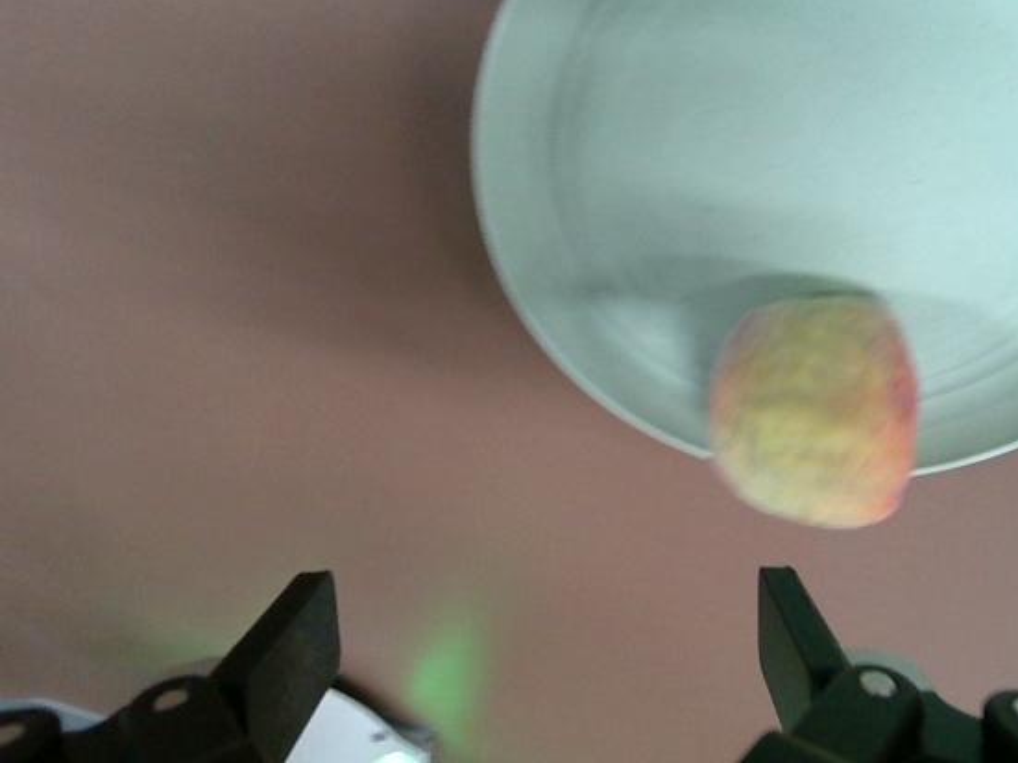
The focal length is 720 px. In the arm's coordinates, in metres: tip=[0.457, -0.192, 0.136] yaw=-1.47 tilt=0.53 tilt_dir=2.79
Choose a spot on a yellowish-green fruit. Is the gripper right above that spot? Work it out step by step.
Yellowish-green fruit: at (815, 411)
Spot straight below the gripper: (649, 295)
Gap right in the picture: about 0.061 m
Gap up in the picture: about -0.003 m
Picture right, in the arm's axes = (cos(yaw), sin(yaw)) = (cos(-1.47), sin(-1.47)) = (0.101, -0.995)
Picture up, in the arm's axes = (-sin(yaw), cos(yaw)) = (0.995, 0.101)
Move = gap right * picture right + gap up * picture up = 0.061 * (0.101, -0.995) + (-0.003) * (0.995, 0.101) = (0.003, -0.061) m
Target = tip + move = (0.457, -0.192) + (0.003, -0.061) = (0.460, -0.253) m
Length of the move = sqrt(0.003^2 + (-0.061)^2) = 0.061 m
Lined up (within 0.02 m)? 0.061 >= 0.02, so no
